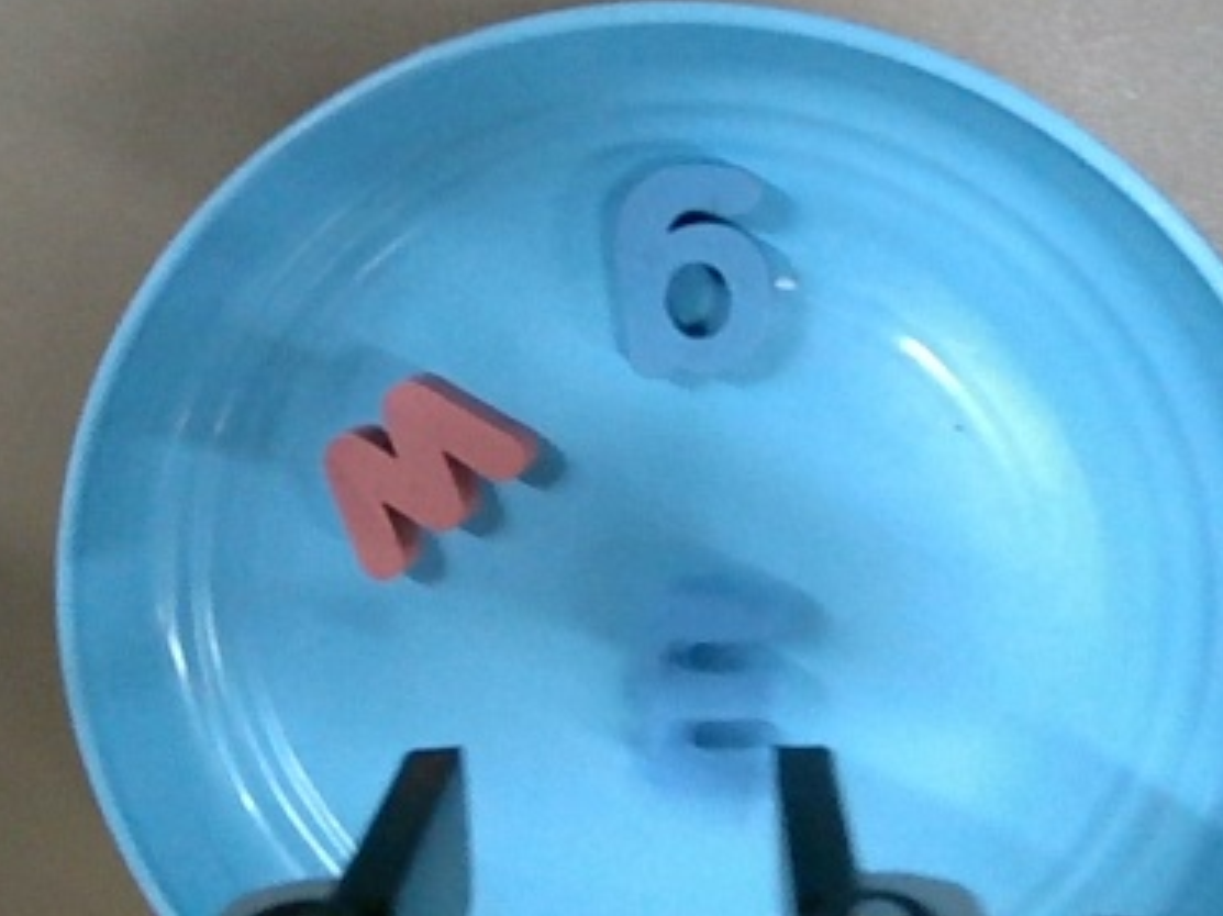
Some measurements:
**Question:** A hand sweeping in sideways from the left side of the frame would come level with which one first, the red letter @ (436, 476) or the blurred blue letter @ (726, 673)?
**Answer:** the red letter

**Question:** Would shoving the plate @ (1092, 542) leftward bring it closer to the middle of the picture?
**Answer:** yes

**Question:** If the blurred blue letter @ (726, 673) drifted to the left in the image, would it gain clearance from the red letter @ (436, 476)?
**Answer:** no

